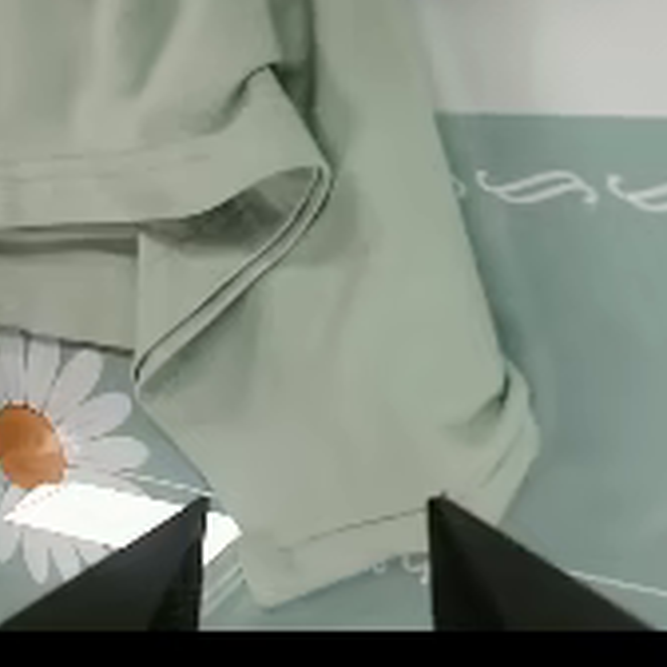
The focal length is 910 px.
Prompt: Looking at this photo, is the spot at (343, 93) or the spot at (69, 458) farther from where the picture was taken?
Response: spot at (69, 458)

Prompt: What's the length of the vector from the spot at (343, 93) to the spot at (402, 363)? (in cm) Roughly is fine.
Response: 8

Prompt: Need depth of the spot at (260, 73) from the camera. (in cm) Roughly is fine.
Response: 27

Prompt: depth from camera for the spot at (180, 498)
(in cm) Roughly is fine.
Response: 33

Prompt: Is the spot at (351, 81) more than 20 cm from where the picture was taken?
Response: yep

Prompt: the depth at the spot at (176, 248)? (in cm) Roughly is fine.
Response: 30

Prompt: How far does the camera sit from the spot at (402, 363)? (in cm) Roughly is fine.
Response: 28

